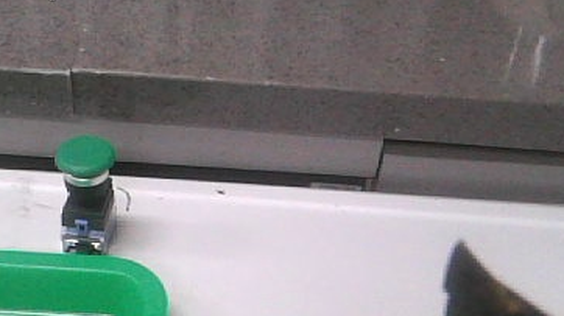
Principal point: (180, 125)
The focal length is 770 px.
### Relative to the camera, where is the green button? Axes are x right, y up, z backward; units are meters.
(-0.061, -0.021, -0.481)

